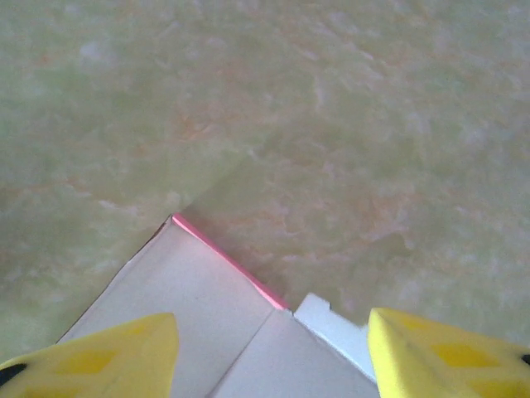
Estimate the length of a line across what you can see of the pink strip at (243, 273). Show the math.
True size ≈ 13.8 cm
Edge pixels: (173, 215), (285, 308)
Size in the image = √((285 − 173)² + (308 − 215)²) = 146 px
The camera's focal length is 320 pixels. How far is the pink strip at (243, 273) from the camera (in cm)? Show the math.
Distance = focal length × true size ÷ size in the image = 320 × 13.8 ÷ 146 = 30.2 cm
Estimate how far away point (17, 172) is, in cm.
28.2
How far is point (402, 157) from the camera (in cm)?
35.6
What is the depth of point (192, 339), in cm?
29.0
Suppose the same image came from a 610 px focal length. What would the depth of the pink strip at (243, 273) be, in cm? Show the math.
Distance = focal length × true size ÷ size in the image = 610 × 13.8 ÷ 146 = 57.7 cm
